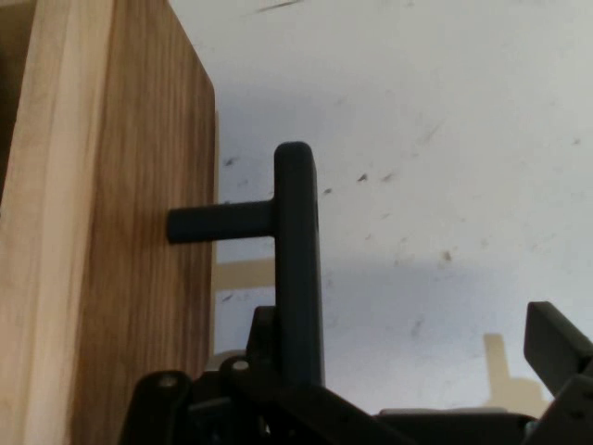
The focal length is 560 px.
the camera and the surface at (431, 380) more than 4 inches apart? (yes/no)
Yes
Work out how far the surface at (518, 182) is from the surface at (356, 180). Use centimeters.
Roughly 7.4 centimeters
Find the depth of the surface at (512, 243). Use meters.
Roughly 0.249 meters
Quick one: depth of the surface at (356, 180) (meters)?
Roughly 0.276 meters
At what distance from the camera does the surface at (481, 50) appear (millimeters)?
Roughly 289 millimeters
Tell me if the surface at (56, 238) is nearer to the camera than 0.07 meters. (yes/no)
No
